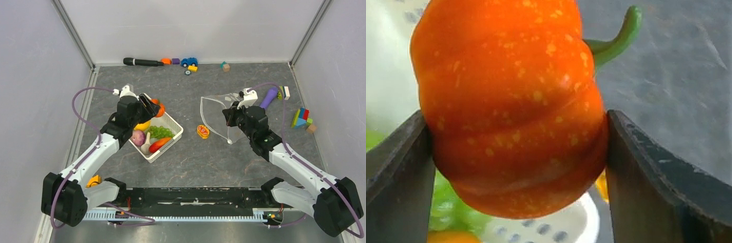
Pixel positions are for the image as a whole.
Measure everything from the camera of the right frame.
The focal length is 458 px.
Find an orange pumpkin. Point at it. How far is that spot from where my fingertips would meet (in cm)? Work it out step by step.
Where the fingertips would meet: pixel (522, 121), depth ~ 14.9 cm
Orange pumpkin: pixel (506, 84), depth ~ 11.7 cm
Ahead = object depth - fingertip depth = 11.7 - 14.9 = -3.2 cm
Right of the fingertips ~ -0.4 cm
Down from the fingertips ~ -1.3 cm
Distance = sqrt(ahead**2 + right**2 + down**2) = sqrt((-3.2)**2 + (-0.4)**2 + (-1.3)**2) = 3.5 cm
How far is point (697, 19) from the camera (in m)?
0.478
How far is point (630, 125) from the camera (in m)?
0.128
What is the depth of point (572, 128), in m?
0.121
